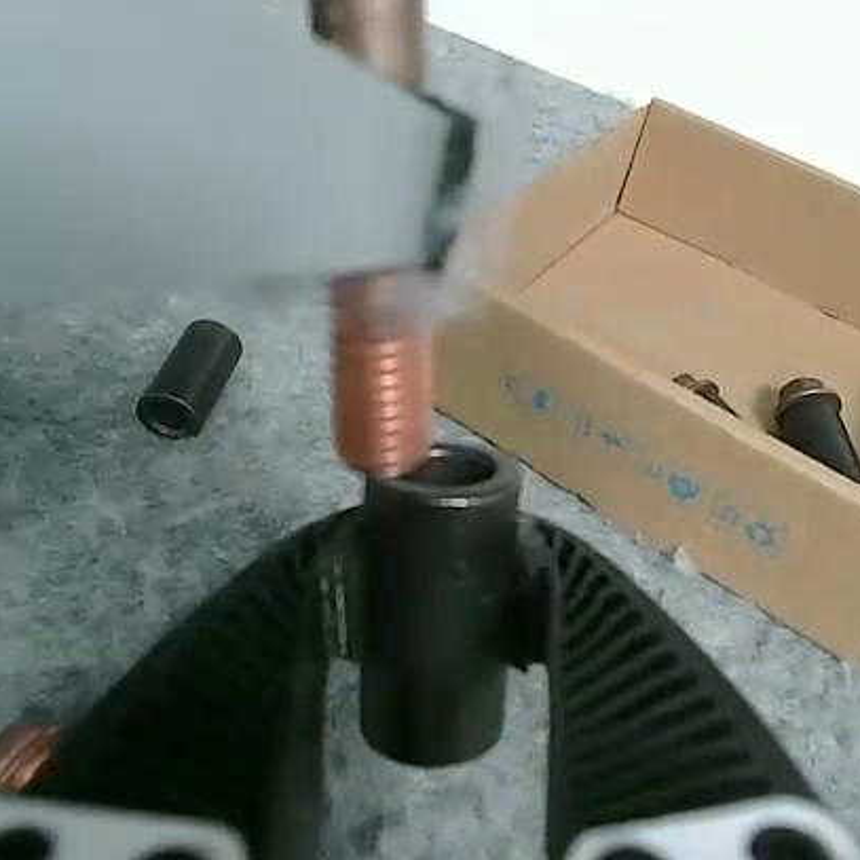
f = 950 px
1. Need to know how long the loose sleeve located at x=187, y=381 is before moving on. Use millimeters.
~37 millimeters
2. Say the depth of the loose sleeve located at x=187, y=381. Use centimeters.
~25.6 centimeters
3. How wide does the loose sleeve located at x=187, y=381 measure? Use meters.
~0.017 meters
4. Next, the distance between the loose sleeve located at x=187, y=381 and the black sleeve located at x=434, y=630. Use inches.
~6.5 inches
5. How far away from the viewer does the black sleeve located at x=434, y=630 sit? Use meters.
~0.110 meters
